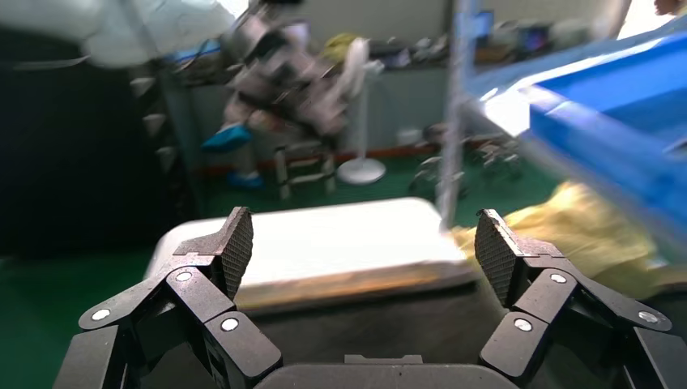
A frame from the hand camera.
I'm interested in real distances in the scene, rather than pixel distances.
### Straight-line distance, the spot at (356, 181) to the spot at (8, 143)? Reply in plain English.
About 1.82 m apart.

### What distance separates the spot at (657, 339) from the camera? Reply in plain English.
About 0.08 m.

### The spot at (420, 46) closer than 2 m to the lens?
No.

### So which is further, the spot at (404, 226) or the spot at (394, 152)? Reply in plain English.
The spot at (394, 152) is the more distant one.

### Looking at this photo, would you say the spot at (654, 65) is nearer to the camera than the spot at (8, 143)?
Yes.

